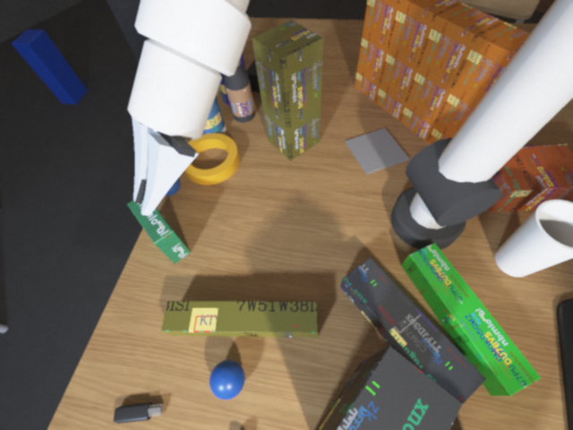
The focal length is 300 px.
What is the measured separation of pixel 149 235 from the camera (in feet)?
1.35

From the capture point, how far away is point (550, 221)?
384 millimetres

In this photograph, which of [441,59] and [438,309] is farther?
[441,59]

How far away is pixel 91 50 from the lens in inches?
87.44

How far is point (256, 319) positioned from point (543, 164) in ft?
1.58

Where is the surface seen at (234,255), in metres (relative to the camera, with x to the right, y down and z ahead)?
(-0.083, 0.064, 0.469)

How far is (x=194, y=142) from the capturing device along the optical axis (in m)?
0.57

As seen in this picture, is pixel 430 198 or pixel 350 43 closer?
pixel 430 198

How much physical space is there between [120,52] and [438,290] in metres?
2.63

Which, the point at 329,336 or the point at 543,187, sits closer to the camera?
the point at 329,336

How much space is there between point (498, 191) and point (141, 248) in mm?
509

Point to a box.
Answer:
(290, 86)

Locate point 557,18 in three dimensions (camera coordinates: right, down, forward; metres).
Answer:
(0.205, -0.148, 0.224)

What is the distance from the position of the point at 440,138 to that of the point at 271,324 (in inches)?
17.04

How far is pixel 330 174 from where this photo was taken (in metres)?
0.54

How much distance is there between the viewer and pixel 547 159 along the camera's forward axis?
17.83 inches

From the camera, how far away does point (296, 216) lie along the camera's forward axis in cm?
49.9

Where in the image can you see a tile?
[376,150]

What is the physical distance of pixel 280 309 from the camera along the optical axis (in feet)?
1.26
